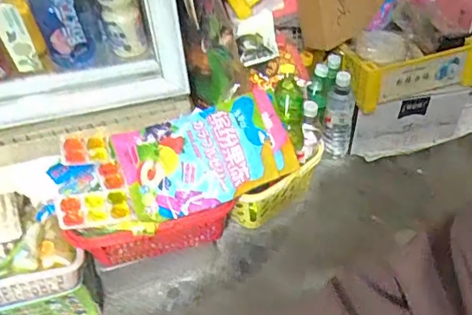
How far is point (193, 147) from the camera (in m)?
0.816
